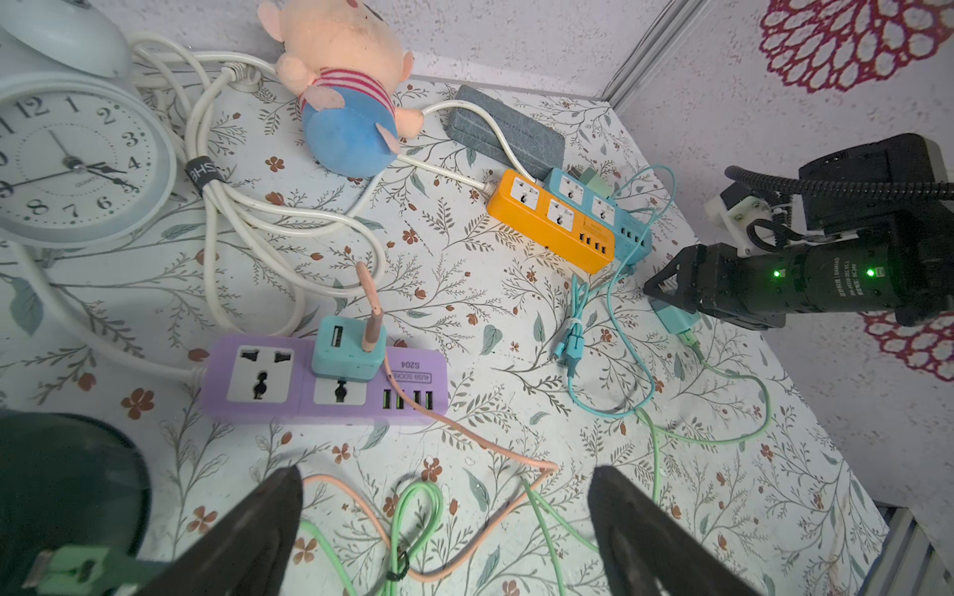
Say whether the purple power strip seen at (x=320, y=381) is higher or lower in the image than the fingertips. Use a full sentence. In the image, the purple power strip seen at (x=320, y=381) appears higher than the fingertips.
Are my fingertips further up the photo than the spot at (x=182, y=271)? No.
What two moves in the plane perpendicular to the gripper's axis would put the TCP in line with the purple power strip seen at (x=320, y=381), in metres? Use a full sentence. The sideways and vertical offset from the gripper's axis to the purple power strip seen at (x=320, y=381) is 0.087 metres to the left and 0.058 metres down.
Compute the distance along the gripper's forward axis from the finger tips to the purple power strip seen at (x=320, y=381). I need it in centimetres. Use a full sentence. To be level with the purple power strip seen at (x=320, y=381), the gripper must still advance 11.0 centimetres.
